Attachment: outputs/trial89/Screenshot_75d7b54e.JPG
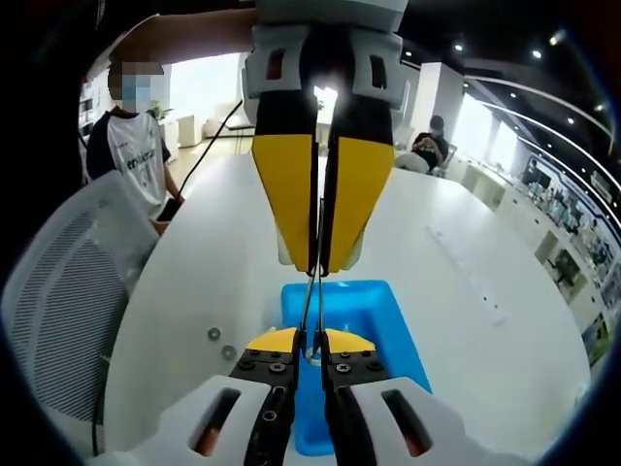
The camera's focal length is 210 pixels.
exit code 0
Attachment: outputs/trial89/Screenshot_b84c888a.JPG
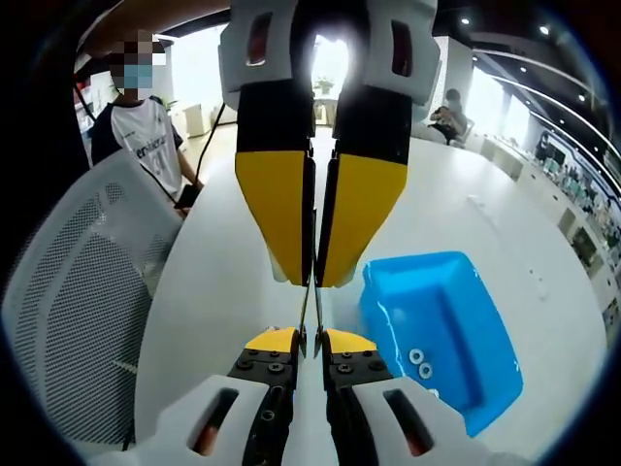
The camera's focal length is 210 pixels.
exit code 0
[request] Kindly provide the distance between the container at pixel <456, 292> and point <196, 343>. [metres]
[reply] 0.267 metres.
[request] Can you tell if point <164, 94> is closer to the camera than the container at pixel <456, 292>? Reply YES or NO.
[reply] NO.
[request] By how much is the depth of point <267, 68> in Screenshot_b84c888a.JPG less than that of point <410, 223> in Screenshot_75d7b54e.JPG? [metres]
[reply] 0.402 metres.
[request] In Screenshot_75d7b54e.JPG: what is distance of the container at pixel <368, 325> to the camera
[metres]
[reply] 0.229 metres.
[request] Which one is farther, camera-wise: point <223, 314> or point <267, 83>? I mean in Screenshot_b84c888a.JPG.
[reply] Point <223, 314>.
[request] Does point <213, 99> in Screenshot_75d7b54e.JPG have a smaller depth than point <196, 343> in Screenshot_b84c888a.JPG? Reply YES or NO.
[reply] NO.
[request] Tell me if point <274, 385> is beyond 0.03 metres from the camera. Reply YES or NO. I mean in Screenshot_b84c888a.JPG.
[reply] YES.
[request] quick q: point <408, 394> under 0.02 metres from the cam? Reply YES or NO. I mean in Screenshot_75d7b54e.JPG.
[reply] NO.
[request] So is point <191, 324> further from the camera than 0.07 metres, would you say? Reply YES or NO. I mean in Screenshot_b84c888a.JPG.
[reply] YES.
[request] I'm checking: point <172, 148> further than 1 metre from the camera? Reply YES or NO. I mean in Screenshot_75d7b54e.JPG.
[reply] YES.
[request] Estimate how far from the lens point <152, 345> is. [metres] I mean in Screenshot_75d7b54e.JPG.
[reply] 0.159 metres.
